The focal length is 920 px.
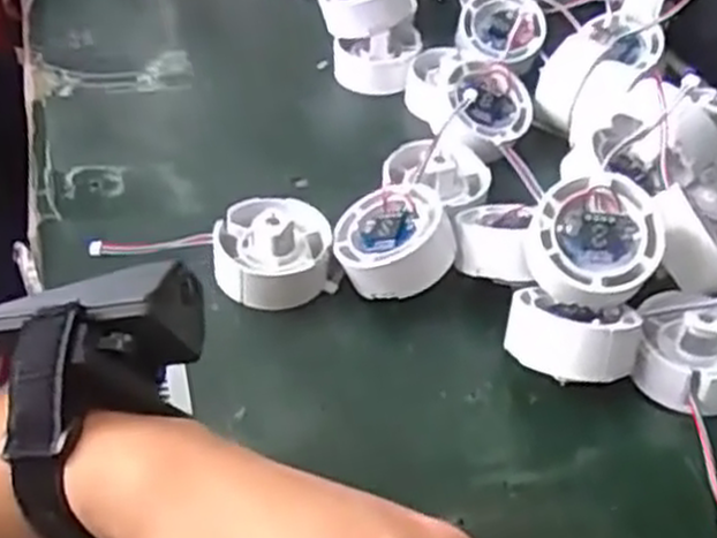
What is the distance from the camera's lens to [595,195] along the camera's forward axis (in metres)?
0.391

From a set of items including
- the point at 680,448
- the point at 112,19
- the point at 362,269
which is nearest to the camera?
the point at 680,448

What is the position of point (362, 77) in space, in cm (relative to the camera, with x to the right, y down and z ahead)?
(0.3, -11.9, 57.1)

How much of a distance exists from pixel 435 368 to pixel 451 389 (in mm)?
14

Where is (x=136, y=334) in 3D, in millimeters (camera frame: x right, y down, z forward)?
(-71, 21, 296)

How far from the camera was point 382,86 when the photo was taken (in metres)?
0.570

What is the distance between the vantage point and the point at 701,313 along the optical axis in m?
0.390

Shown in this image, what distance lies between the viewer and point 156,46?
58.7 cm

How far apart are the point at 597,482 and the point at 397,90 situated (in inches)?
11.65

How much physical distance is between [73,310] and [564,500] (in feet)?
0.643

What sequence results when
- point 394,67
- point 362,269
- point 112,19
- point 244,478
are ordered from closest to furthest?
point 244,478 → point 362,269 → point 394,67 → point 112,19

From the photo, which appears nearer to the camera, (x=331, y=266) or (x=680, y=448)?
(x=680, y=448)

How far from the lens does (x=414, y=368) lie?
15.88 inches

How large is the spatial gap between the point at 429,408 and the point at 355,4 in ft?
0.917

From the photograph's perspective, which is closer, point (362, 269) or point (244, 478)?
point (244, 478)

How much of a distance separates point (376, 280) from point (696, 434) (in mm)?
151

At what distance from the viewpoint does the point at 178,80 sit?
565mm

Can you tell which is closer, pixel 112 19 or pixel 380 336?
pixel 380 336

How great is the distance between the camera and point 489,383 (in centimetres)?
40.0

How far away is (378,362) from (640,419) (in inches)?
4.47

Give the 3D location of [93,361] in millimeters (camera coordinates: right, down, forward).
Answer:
(-83, 29, 289)

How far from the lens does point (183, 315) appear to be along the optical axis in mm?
307

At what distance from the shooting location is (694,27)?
606mm
